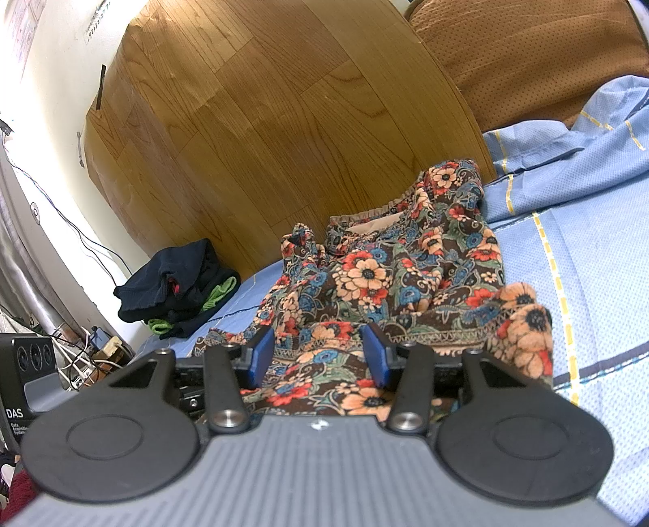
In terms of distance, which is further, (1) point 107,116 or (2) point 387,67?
(1) point 107,116

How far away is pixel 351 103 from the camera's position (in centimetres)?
37.2

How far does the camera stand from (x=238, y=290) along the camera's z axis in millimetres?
594

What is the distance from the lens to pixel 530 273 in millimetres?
158

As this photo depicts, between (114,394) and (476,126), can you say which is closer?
(114,394)

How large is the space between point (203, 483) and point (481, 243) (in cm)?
21.7

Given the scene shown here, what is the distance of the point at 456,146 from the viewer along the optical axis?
33.8cm

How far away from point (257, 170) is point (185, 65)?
238mm

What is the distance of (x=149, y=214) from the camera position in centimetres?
64.1

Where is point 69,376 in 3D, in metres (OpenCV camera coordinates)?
(-0.780, 0.376, 0.658)

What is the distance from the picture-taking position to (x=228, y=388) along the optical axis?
0.068m

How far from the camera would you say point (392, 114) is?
35.9 centimetres

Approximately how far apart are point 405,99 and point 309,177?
0.187 meters

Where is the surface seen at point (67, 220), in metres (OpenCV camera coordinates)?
(-0.823, -0.119, 0.739)

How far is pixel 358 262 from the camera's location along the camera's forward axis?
9.21 inches

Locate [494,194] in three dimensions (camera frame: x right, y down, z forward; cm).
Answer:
(17.0, -6.0, 25.3)

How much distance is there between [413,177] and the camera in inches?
15.48

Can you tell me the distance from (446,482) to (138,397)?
70mm

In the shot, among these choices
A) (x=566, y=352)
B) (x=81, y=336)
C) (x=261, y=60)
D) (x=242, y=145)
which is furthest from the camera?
(x=81, y=336)

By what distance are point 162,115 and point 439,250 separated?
53.9cm

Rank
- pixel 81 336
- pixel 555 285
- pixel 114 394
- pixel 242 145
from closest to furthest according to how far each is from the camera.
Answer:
pixel 114 394 → pixel 555 285 → pixel 242 145 → pixel 81 336

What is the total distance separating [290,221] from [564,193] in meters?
0.412

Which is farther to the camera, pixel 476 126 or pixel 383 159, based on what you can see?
pixel 383 159
